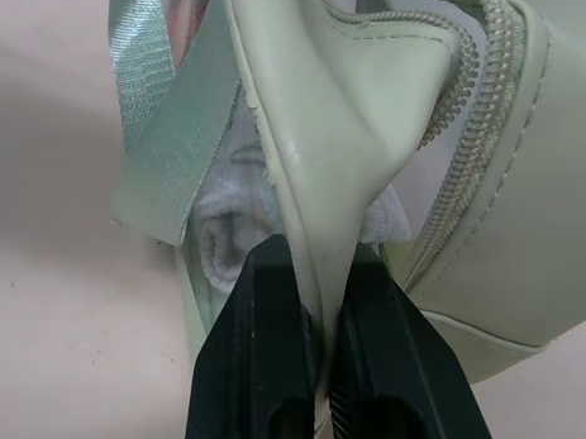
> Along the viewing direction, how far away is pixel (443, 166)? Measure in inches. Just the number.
3.2
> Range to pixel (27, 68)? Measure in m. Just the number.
0.241
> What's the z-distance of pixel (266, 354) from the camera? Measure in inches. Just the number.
2.4
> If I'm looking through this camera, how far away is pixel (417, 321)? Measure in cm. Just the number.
6.8
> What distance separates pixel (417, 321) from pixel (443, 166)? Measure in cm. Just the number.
2.6
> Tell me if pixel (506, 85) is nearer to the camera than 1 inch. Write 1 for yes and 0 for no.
0
